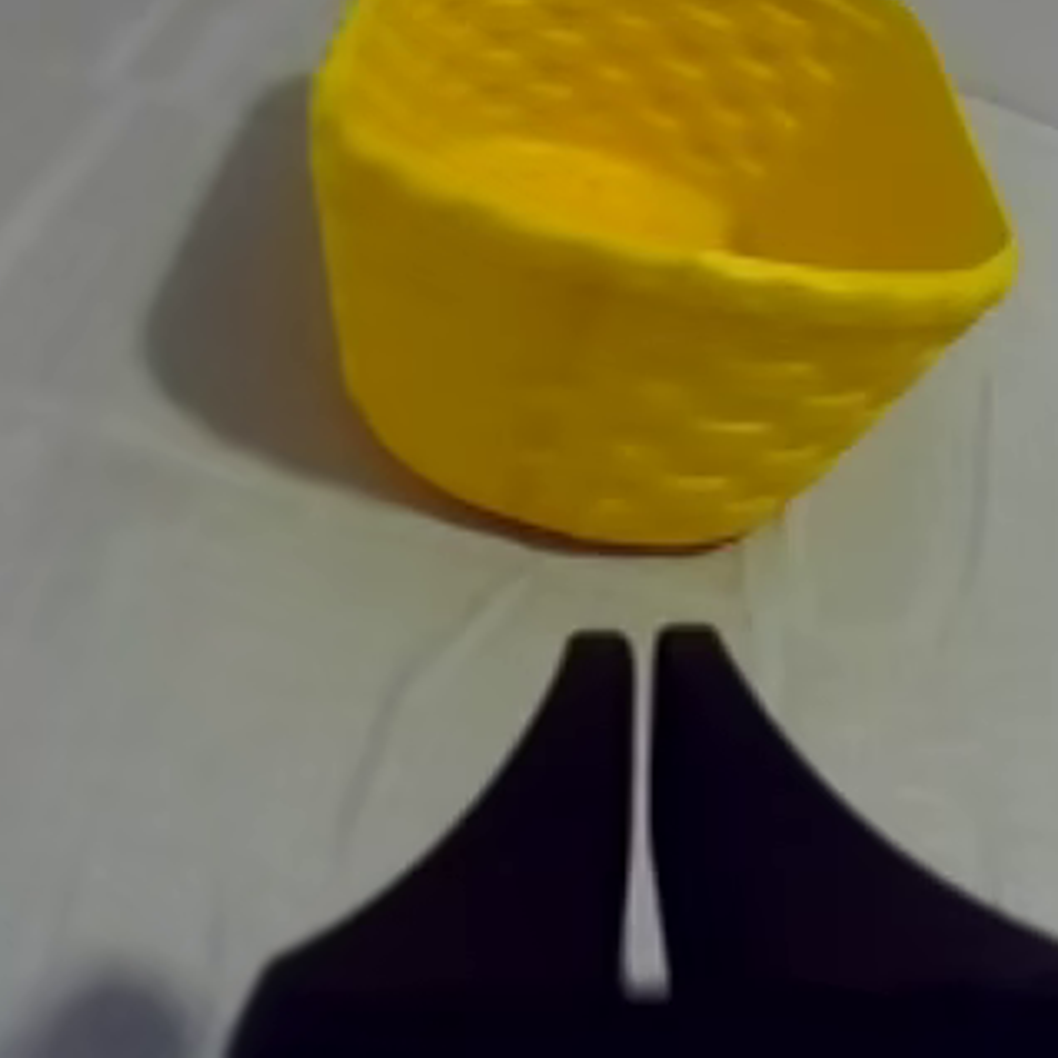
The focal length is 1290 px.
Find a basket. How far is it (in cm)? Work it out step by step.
Location: (736, 327)
Endpoints: (318, 83), (930, 361)
Size in the image = sqrt((930 - 318)**2 + (361 - 83)**2) = 672 px
Physical size ~ 17.3 cm
Distance = focal length * physical size / size in the image = 1290 * 17.3 / 672 = 33.2 cm
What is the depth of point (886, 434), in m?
0.464
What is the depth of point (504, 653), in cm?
34.7
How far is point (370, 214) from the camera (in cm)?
30.8
